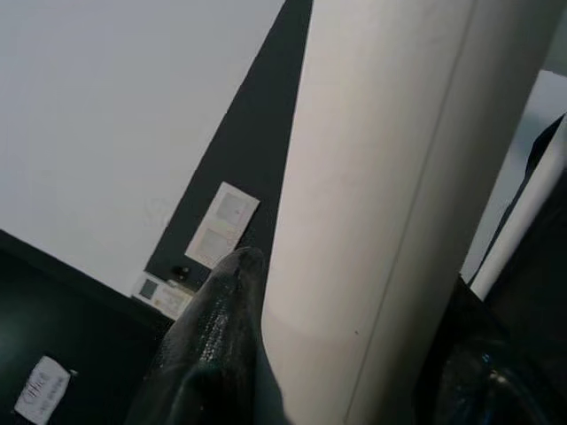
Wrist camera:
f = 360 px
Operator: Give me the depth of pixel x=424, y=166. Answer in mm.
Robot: 56 mm
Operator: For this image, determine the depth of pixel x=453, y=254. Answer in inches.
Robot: 2.3 in
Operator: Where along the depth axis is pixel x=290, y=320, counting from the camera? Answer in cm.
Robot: 6.2 cm
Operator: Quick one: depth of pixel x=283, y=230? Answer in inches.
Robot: 2.5 in
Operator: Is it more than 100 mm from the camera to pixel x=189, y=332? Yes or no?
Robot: no
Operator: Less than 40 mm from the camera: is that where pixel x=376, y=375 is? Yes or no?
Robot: no
